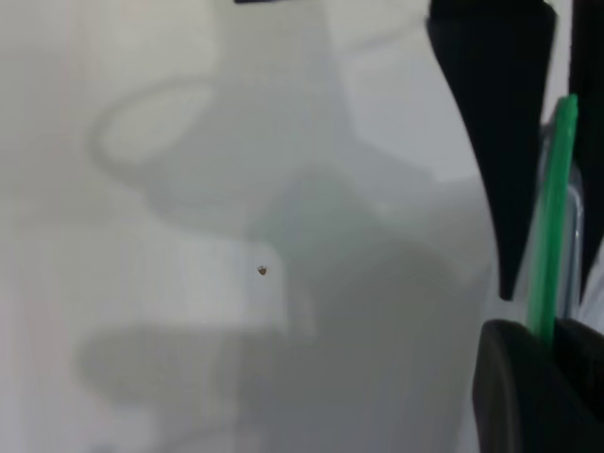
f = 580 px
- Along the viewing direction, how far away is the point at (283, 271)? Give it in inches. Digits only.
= 11.9
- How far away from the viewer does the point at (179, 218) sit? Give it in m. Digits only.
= 0.296
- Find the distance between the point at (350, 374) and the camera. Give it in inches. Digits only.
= 11.6
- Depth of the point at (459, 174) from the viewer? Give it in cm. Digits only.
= 33.6
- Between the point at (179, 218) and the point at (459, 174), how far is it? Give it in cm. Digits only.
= 16.0
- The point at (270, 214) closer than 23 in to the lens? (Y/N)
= Y
